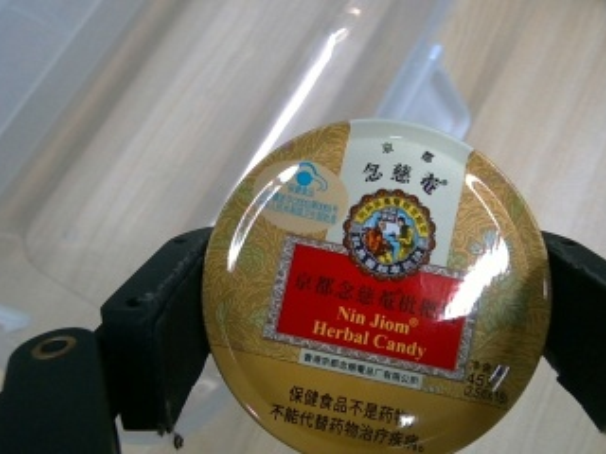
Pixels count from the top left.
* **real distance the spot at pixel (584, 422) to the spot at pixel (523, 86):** 21.1 cm
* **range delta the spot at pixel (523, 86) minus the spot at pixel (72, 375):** 20.5 cm
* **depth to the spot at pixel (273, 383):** 7.9 cm
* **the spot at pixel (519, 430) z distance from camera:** 22.3 cm
